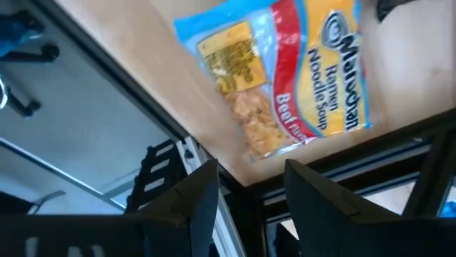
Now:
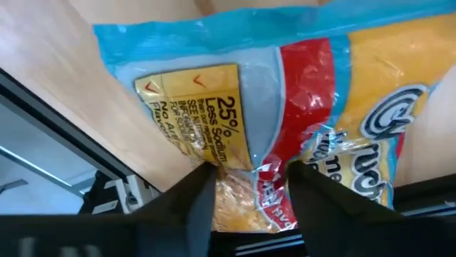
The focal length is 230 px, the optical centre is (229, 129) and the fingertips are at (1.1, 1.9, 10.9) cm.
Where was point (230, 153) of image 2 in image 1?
[254, 72]
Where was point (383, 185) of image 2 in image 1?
[359, 98]
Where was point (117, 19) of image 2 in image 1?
[182, 14]
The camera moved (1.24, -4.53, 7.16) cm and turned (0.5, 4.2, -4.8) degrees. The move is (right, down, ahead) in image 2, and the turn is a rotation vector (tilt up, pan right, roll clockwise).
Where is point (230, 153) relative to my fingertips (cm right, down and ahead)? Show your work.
In image 1: (254, 72)
Lens distortion: small
Without the rotation = (254, 72) rotated by (-0.5, -4.2, 4.8) degrees = (242, 76)
Parallax in y = 76 - 153 = -77 px
Pixels from centre = 76 - 129 = -53 px
Depth = (focal length * move down - pixels from centre * move ahead) / parallax = (230 * (-4.53) - (-53) * 7.16) / (-77) = (-1041.9 - (-379.48)) / (-77) = -662.42 / (-77) = 8.6 cm
Right of the camera = (x - centre x) * depth / focal length = (230 - 229) * 8.6 / 230 = 0.0 cm
Down from the camera = (y - centre y) * depth / focal length = (153 - 129) * 8.6 / 230 = 0.9 cm
Offset = (right, down, depth) - fingertips = (0.0, 0.9, 8.6) - (1.1, 1.9, 10.9) = (-1.1, -1.0, -2.3) cm
Is that point where the fingertips would close? maybe
